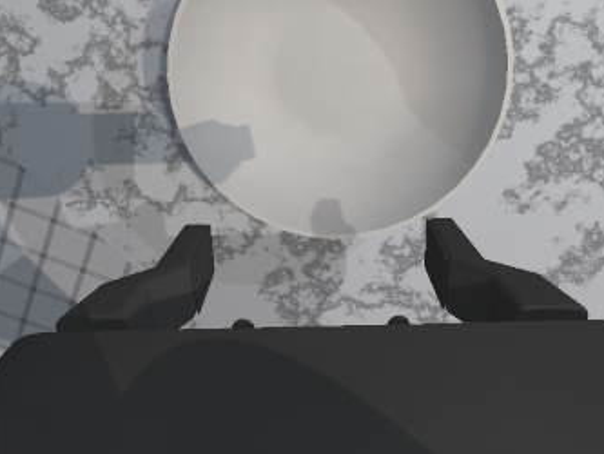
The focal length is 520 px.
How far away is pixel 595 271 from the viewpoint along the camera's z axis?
1.154 ft

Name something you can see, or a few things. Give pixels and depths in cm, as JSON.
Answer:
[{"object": "bowl", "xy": [340, 64], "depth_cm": 29.7}]

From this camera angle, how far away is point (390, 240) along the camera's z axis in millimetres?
348

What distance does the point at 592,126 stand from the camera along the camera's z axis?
12.23 inches

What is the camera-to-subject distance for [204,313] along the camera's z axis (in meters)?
0.38

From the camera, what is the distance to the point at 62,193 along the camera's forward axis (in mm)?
343

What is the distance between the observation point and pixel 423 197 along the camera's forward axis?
0.30 meters

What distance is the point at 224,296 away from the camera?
0.37 metres

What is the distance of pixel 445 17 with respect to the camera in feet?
0.89
